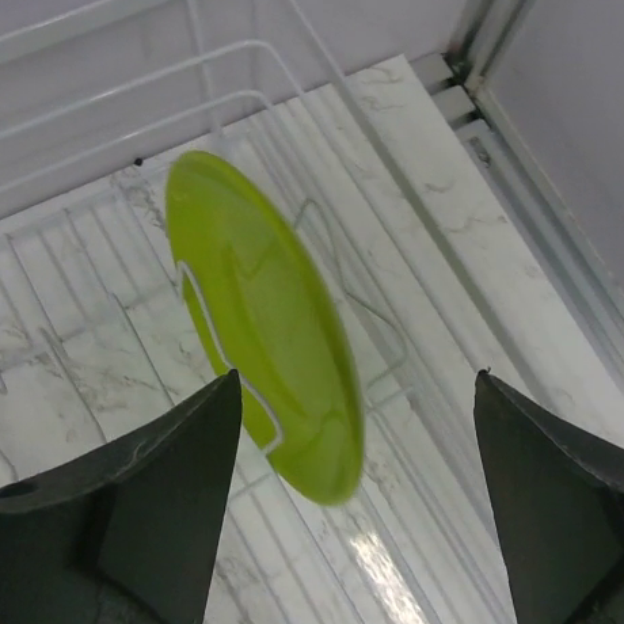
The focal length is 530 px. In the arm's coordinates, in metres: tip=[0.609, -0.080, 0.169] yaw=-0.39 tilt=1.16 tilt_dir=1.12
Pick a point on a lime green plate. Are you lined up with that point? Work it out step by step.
Lime green plate: at (266, 322)
Going straight down, the gripper lands at: (351, 395)
Gap right in the picture ≈ -0.028 m
Gap up in the picture ≈ 0.031 m
Picture right, in the arm's axes = (cos(yaw), sin(yaw)) = (cos(-0.39), sin(-0.39)) = (0.925, -0.380)
Picture up, in the arm's axes = (-sin(yaw), cos(yaw)) = (0.380, 0.925)
Move = gap right × picture right + gap up × picture up = -0.028 × (0.925, -0.380) + 0.031 × (0.380, 0.925) = (-0.014, 0.039) m
Target = tip + move = (0.609, -0.080) + (-0.014, 0.039) = (0.595, -0.041) m
Length of the move = √((-0.014)² + 0.039²) = 0.041 m
Lined up (within 0.02 m)? 0.041 ≥ 0.02, so no
